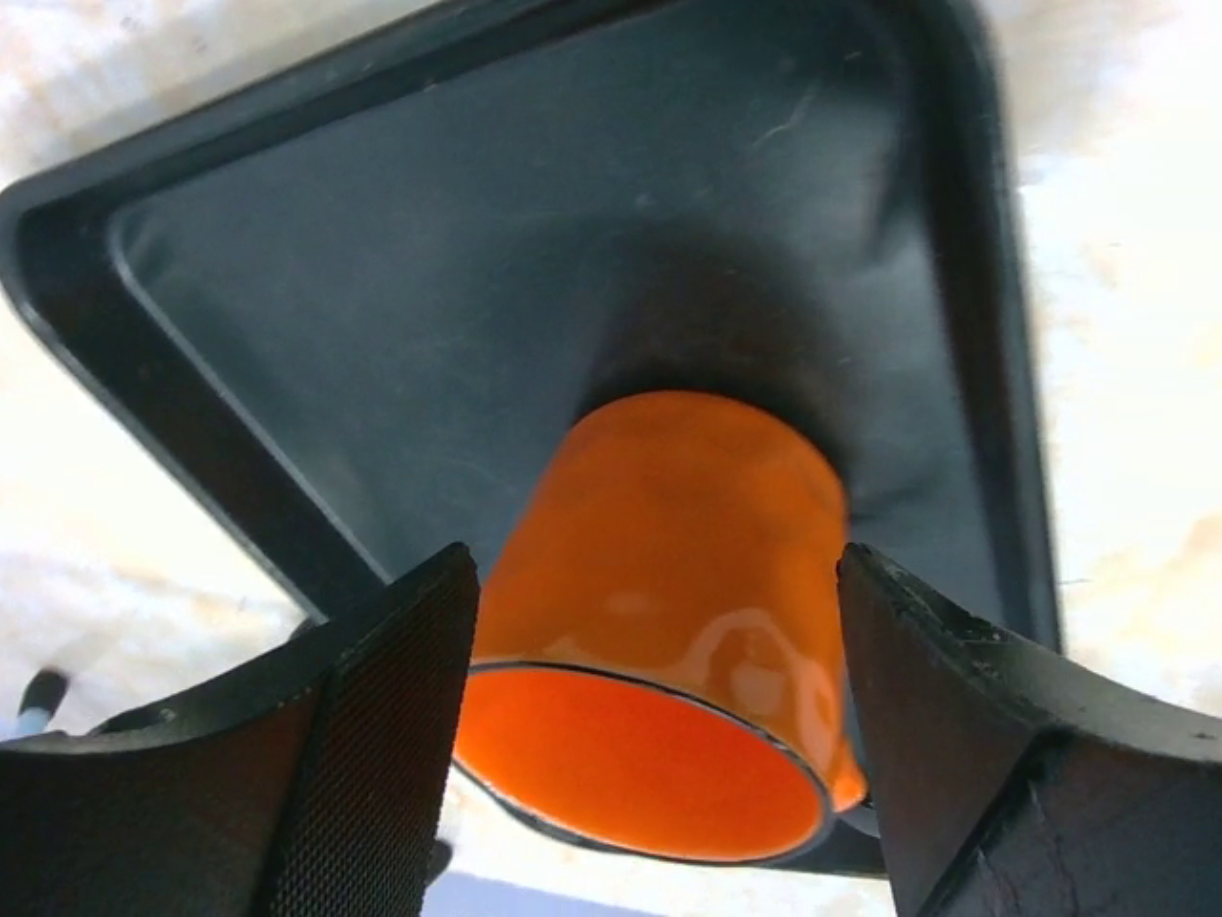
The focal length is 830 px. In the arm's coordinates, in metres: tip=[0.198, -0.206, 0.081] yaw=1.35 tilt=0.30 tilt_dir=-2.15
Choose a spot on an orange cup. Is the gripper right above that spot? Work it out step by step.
Orange cup: pixel (652, 726)
Where the gripper would land: (738, 349)
Gap right in the image ≈ -0.004 m
Gap up in the image ≈ -0.076 m
Image right, in the arm's axes = (cos(yaw), sin(yaw)) = (cos(1.35), sin(1.35)) = (0.219, 0.976)
Image up, in the arm's axes = (-sin(yaw), cos(yaw)) = (-0.976, 0.219)
Move = gap right × image right + gap up × image up = -0.004 × (0.219, 0.976) + (-0.076) × (-0.976, 0.219) = (0.073, -0.021) m
New position = tip + move = (0.198, -0.206) + (0.073, -0.021) = (0.271, -0.227) m
Distance to move = √(0.073² + (-0.021)²) = 0.076 m
Lined up (within 0.02 m)? 0.076 ≥ 0.02, so no
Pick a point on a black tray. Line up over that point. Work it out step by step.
Black tray: pixel (556, 205)
Where the gripper would land: (738, 349)
Gap right in the image ≈ -0.042 m
Gap up in the image ≈ 0.033 m
Image right, in the arm's axes = (cos(yaw), sin(yaw)) = (cos(1.35), sin(1.35)) = (0.219, 0.976)
Image up, in the arm's axes = (-sin(yaw), cos(yaw)) = (-0.976, 0.219)
Move = gap right × image right + gap up × image up = -0.042 × (0.219, 0.976) + 0.033 × (-0.976, 0.219) = (-0.041, -0.034) m
New position = tip + move = (0.198, -0.206) + (-0.041, -0.034) = (0.157, -0.240) m
Distance to move = √((-0.041)² + (-0.034)²) = 0.053 m
Lined up before the move (within 0.02 m)? 0.053 ≥ 0.02, so no
